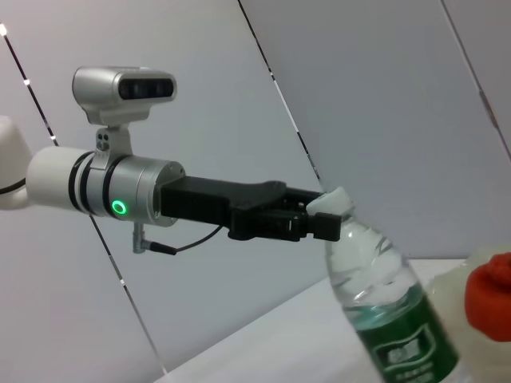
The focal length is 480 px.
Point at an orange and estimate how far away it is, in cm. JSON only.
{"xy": [489, 291], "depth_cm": 43.8}
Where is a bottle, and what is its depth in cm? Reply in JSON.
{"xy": [383, 303], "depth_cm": 34.0}
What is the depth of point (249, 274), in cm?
88.0
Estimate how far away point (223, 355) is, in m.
0.76
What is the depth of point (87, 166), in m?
0.40
